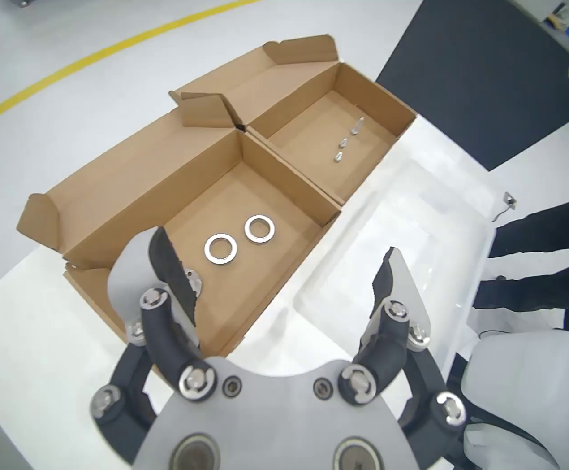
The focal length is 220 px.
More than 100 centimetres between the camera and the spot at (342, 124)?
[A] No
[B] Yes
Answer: [A]
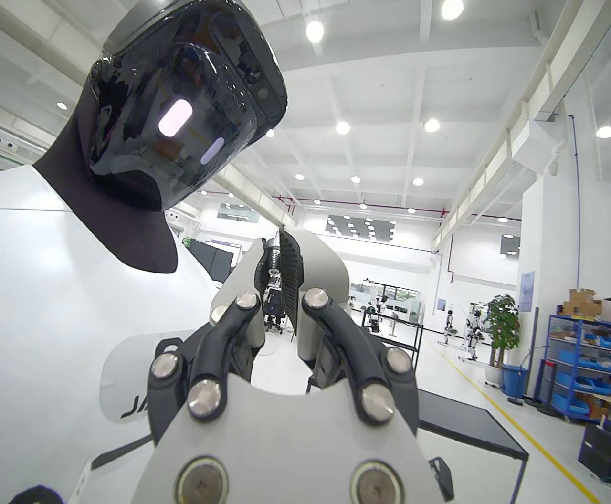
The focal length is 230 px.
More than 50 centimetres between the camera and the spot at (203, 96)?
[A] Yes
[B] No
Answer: [B]
